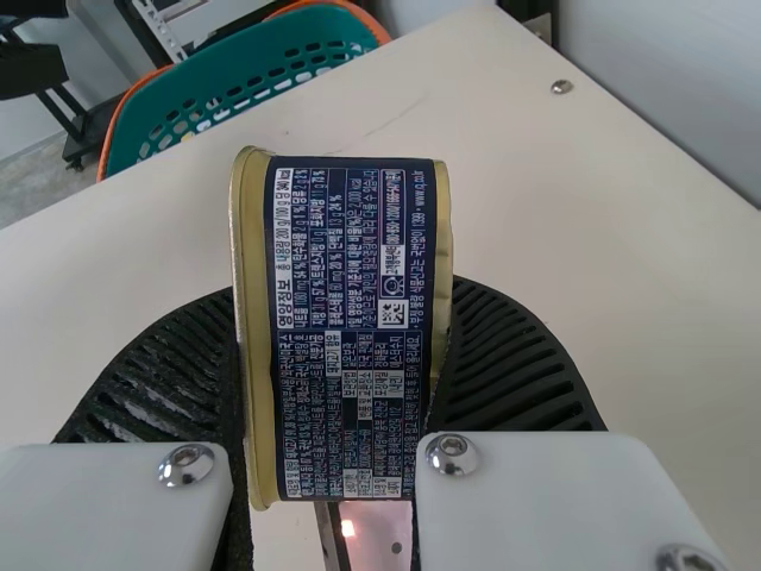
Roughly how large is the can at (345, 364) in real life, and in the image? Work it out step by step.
Real span ≈ 7.7 cm
Endpoints: (337, 157), (351, 497)
Span in the image = √((351 − 337)² + (497 − 157)²) = 340 px
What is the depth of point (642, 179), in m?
0.27
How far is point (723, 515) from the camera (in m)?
0.17
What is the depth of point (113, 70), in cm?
263.8
